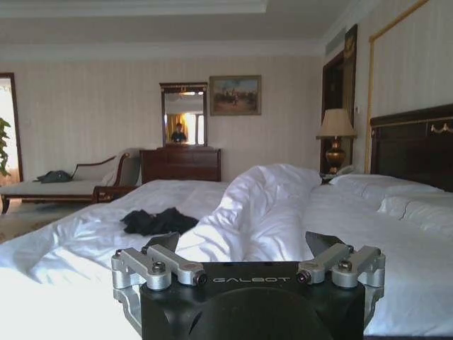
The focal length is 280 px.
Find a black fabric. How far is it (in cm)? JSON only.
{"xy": [170, 221], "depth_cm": 113.3}
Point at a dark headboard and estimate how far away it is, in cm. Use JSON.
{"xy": [181, 162], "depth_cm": 393.0}
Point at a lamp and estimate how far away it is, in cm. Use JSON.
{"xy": [335, 127], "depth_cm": 295.1}
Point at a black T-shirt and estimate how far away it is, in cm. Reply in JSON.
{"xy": [178, 137], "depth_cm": 433.4}
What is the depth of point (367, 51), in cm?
278.4
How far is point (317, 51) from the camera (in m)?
4.159
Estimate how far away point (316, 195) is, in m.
2.086
